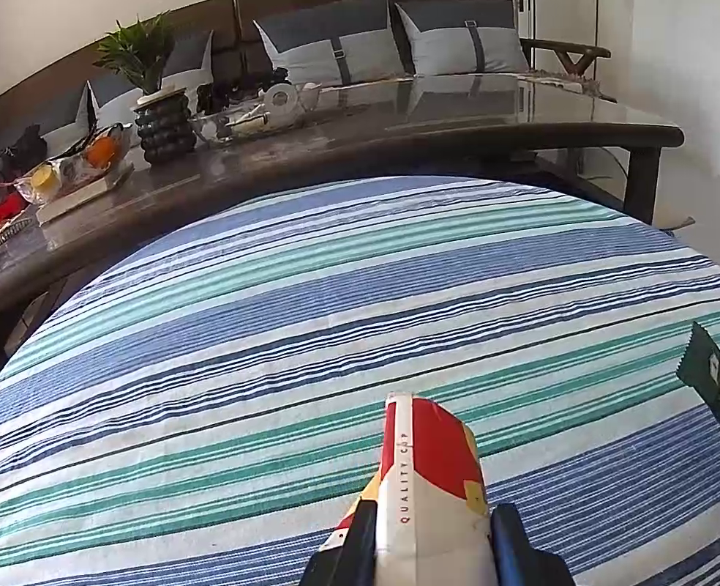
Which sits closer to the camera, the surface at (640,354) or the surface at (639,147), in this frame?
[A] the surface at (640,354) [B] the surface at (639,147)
A

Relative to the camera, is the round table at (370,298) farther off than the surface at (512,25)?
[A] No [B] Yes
A

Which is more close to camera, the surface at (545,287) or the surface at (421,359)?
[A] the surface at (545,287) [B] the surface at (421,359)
B

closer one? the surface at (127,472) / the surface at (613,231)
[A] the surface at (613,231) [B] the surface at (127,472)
B

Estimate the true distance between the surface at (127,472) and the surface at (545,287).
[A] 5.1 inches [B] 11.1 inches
B

